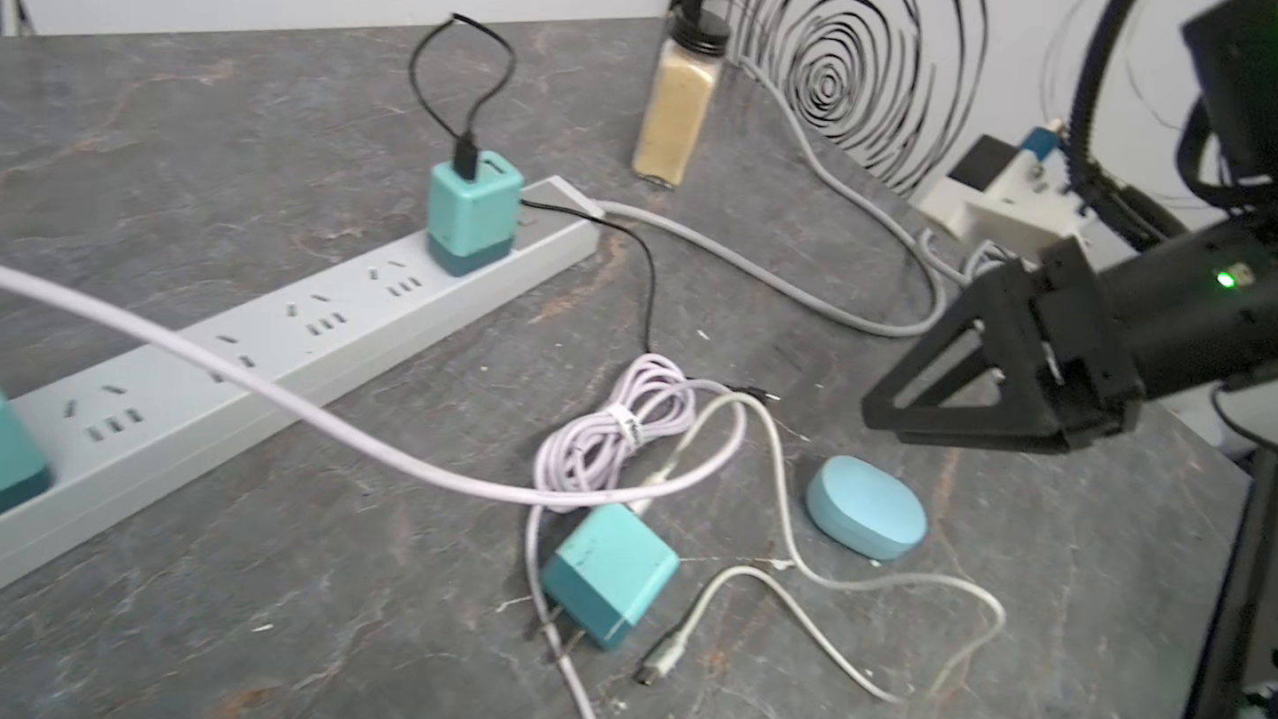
To reach the power strip, the unplugged teal adapter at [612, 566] would have to move horizontally in the image, toward the left.
The vertical direction in the picture that takes the unplugged teal adapter to the power strip is up.
